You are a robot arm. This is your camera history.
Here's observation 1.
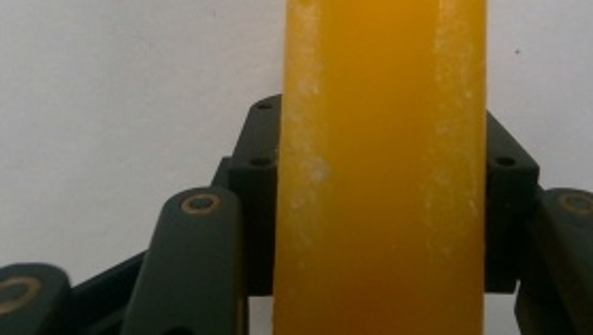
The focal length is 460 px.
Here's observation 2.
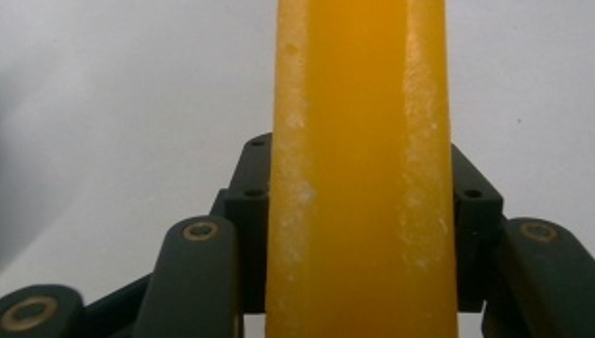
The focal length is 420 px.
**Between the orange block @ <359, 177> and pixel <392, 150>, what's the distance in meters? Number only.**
0.007

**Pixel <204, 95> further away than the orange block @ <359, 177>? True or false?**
True

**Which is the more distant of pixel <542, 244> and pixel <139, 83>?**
pixel <139, 83>

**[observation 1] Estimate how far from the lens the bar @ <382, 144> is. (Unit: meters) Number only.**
0.069

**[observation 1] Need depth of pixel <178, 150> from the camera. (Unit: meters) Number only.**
0.133

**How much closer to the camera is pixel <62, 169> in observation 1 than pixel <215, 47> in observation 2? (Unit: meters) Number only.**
0.057

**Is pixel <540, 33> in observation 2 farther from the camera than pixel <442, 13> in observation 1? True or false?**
True

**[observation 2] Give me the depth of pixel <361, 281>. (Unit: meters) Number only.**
0.068

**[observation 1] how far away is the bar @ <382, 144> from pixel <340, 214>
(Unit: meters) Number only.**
0.012

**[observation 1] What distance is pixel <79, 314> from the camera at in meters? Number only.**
0.069

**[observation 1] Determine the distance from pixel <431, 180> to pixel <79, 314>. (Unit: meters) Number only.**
0.054

